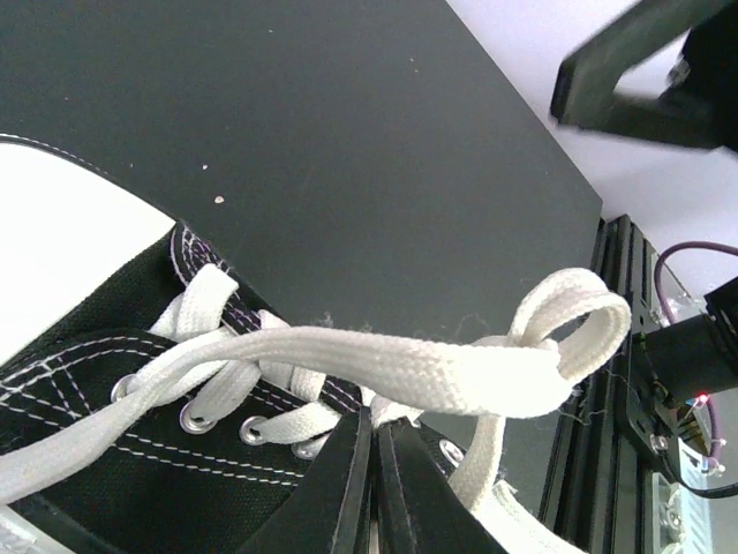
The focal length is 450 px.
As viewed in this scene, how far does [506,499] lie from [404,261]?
145 millimetres

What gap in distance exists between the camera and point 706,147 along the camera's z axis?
0.135m

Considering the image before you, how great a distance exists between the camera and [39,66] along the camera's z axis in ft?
0.571

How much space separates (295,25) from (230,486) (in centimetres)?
29.8

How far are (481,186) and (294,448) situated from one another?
30.5 cm

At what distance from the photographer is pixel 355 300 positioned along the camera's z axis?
226 mm

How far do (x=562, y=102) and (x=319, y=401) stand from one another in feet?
0.311

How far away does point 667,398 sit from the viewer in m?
0.373

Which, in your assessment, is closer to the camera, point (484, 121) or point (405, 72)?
point (405, 72)

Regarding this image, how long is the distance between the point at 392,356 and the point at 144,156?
0.547ft

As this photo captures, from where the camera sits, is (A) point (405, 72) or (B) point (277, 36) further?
(A) point (405, 72)

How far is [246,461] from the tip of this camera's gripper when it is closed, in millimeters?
47

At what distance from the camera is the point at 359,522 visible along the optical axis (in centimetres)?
5.7

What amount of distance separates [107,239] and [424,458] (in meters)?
0.097

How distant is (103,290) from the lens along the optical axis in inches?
4.33

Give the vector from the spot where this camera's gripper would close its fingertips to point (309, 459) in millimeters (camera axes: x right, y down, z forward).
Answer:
(-18, 20, 37)

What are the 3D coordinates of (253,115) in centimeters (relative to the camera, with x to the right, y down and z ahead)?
(-6.2, -8.7, 24.0)

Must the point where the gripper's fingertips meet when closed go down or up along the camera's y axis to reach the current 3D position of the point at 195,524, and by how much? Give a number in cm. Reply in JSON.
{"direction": "down", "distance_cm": 2.8}

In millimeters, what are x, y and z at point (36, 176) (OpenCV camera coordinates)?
(-85, -27, 114)

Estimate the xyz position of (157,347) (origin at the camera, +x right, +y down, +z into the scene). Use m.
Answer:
(-0.053, 0.017, 0.112)

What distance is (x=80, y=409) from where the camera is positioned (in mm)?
102

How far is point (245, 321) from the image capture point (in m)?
0.122

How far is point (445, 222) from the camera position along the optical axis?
0.316 meters

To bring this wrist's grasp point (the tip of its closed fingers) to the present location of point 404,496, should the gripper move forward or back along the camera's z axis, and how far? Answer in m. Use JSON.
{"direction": "back", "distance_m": 0.037}

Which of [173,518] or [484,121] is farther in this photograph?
[484,121]

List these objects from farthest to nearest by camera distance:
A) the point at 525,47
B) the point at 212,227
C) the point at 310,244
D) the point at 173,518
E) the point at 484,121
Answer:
the point at 525,47, the point at 484,121, the point at 310,244, the point at 212,227, the point at 173,518

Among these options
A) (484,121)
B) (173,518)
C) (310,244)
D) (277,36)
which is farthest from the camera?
(484,121)
